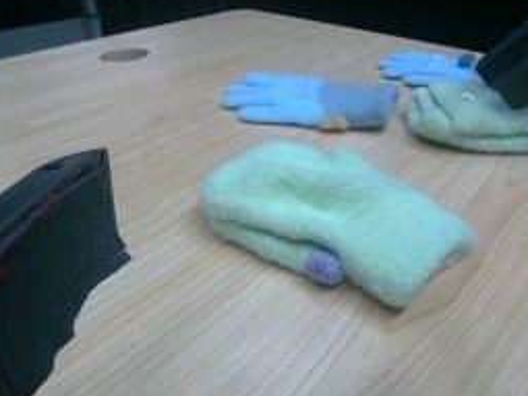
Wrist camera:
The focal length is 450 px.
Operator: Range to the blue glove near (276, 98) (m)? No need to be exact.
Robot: 0.33 m
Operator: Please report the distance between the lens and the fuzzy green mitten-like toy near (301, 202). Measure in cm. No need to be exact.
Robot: 20 cm
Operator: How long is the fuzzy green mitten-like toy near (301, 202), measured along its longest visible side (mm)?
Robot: 104 mm
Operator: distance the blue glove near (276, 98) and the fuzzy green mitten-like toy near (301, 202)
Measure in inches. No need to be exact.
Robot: 6 in
